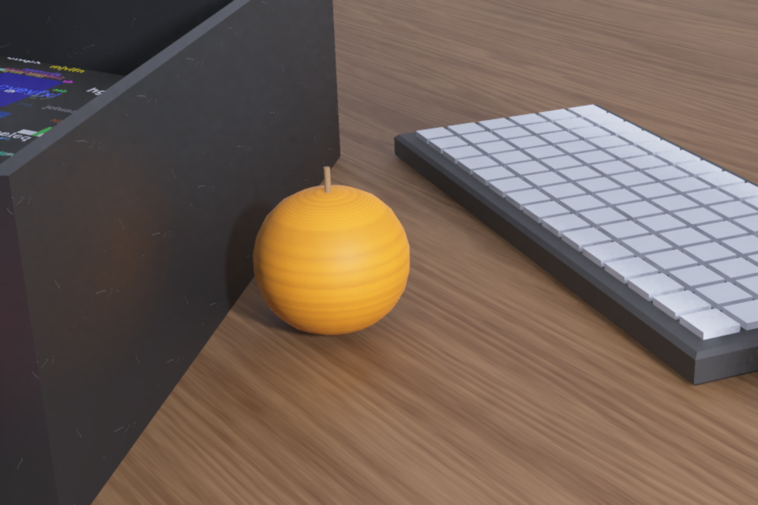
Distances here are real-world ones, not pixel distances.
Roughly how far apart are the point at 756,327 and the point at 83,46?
42.6cm

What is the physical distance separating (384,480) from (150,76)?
0.162 meters

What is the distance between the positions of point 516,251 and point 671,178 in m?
0.094

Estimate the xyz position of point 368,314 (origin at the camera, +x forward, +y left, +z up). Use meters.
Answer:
(0.519, 0.004, -0.024)

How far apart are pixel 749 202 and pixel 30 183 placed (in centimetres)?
35.9

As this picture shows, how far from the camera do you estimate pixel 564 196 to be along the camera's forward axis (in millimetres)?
630

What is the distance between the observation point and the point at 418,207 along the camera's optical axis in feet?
2.202

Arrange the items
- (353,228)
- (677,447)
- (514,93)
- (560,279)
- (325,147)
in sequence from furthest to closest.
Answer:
(514,93), (325,147), (560,279), (353,228), (677,447)

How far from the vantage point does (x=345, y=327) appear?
0.521 metres

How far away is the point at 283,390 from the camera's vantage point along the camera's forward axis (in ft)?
1.630

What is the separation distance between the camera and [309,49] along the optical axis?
0.677m

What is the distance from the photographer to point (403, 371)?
1.664 feet

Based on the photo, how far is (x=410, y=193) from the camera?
2.268ft

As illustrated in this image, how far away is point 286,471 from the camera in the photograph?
444 mm

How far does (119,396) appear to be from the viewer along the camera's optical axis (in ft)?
1.474

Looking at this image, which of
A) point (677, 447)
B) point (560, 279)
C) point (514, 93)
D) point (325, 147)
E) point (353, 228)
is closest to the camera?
point (677, 447)

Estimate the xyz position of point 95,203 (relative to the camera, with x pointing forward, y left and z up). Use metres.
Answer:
(0.423, 0.091, 0.016)

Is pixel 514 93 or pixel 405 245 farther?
pixel 514 93

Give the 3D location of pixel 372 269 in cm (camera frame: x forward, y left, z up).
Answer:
(51.0, 0.3, -0.7)

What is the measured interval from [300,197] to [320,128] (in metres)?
0.186

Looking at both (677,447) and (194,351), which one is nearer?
(677,447)

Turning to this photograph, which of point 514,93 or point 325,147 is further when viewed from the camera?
point 514,93

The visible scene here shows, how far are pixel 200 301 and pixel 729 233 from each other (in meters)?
0.231
